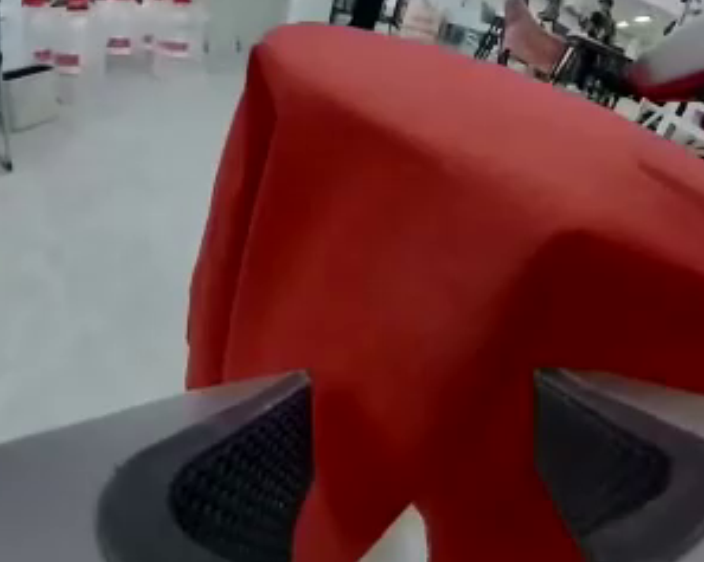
- Could you check which is nearer to the camera, the spot at pixel (133,39) or the spot at pixel (143,228)?
- The spot at pixel (143,228).
- Could you check which is nearer to the camera, the spot at pixel (205,145) or the spot at pixel (112,60)?
- The spot at pixel (205,145).
- Could you check which is nearer to the camera, the spot at pixel (176,349) or the spot at pixel (562,24)?
- The spot at pixel (176,349).
- What distance is the spot at pixel (508,36) from the camera at?
- 2.60 metres.
- What's the straight distance from the spot at pixel (112,60) over to the spot at pixel (508,36)?
- 3.18 metres.
